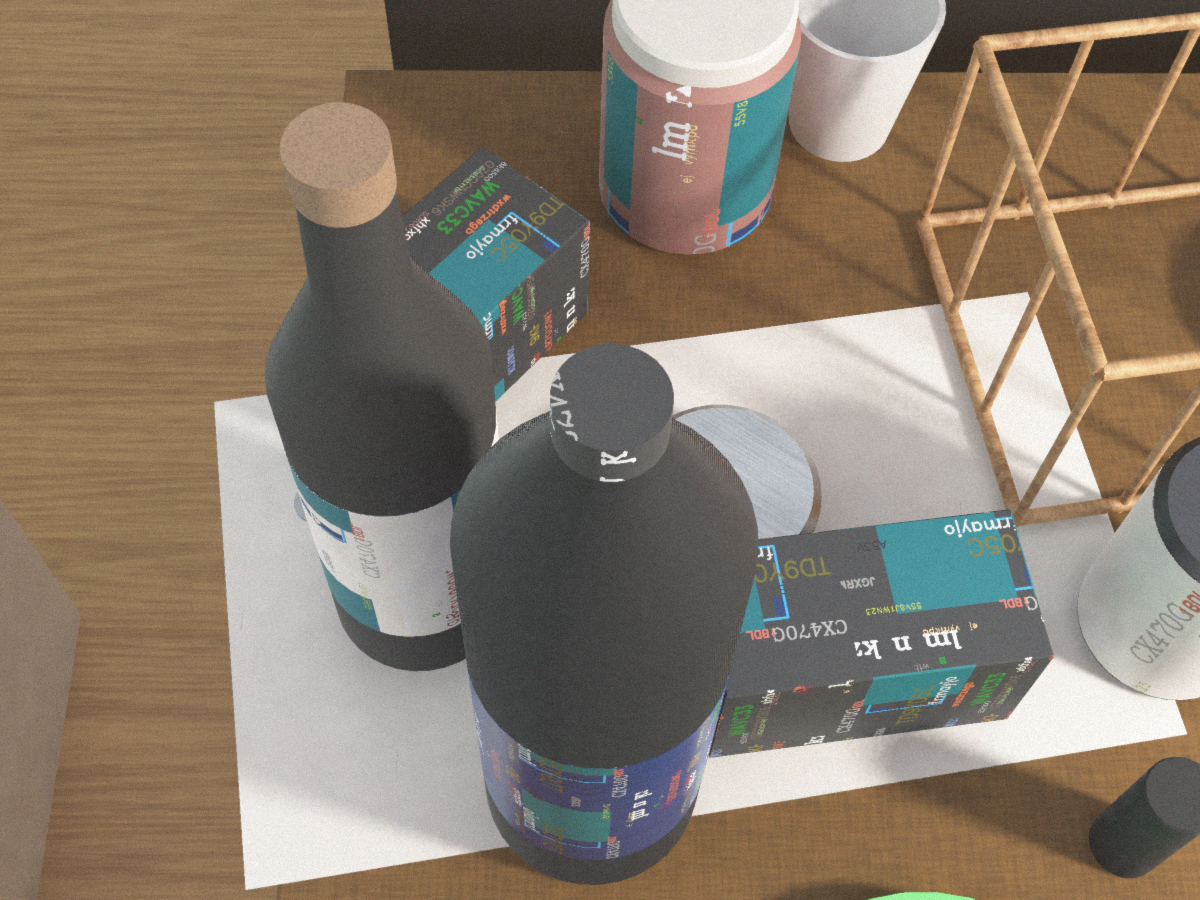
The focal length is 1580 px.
**Question:** How far does the camera sit from the bottle at 376,394 (millimeters)? Roughly is fine.
**Answer:** roughly 493 mm

**Question:** Am I right that the point at 333,211 is closer to the camera than the cylinder at 1149,819, or not? True or false?
**Answer:** true

**Question:** Measure the straight-line distance from the point at 363,407 to the box at 883,634. Report lengths in millimeters. Roughly is fine.
**Answer:** roughly 230 mm

